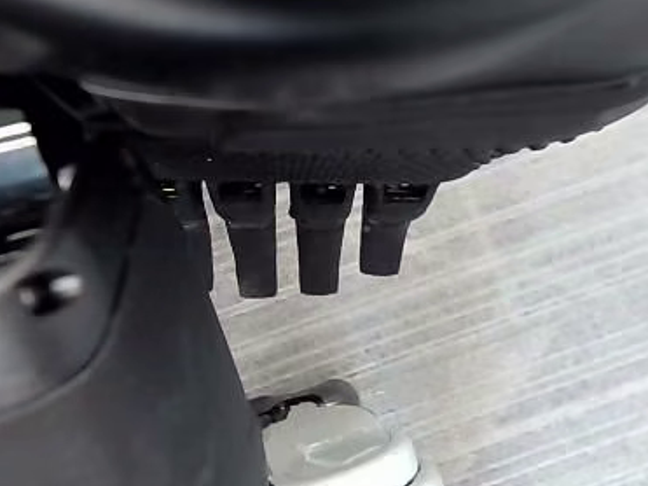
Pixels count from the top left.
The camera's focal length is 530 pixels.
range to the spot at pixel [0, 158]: 0.056 metres
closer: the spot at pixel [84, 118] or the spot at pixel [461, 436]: the spot at pixel [84, 118]
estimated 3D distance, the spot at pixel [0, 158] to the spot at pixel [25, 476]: 0.034 metres
